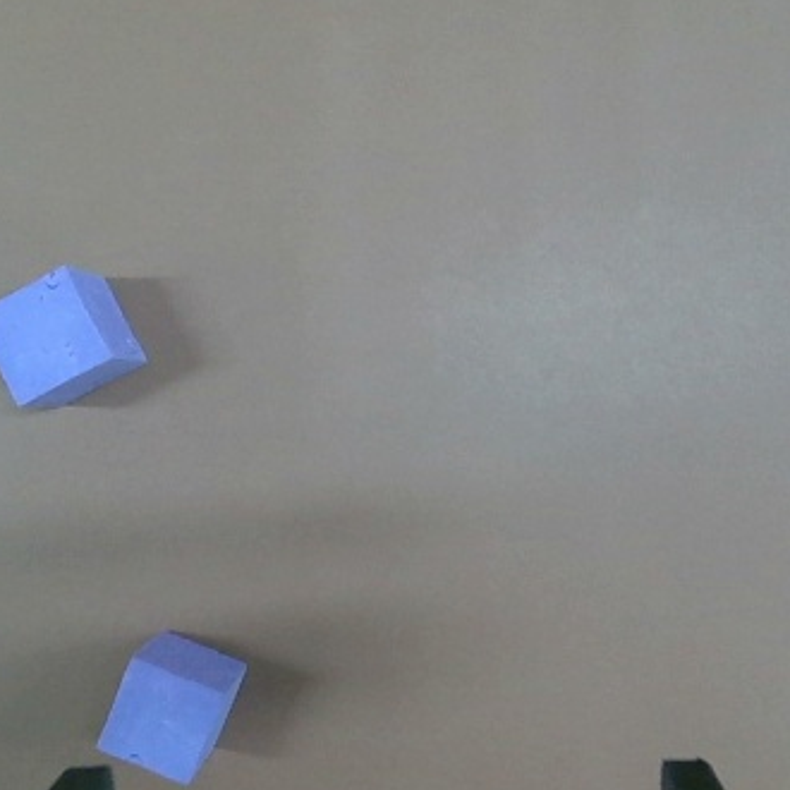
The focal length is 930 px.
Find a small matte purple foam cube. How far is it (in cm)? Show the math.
Location: (178, 685)
Edge pixels: (147, 767), (197, 642)
Apparent span = sqrt((197 - 147)^2 + (767 - 642)^2) = 135 px
Real span: about 7.6 cm
Depth = focal length * real span / apparent span = 930 * 7.6 / 135 = 52.4 cm
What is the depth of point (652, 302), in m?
0.583
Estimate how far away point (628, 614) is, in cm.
59.1
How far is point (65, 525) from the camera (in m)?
0.589
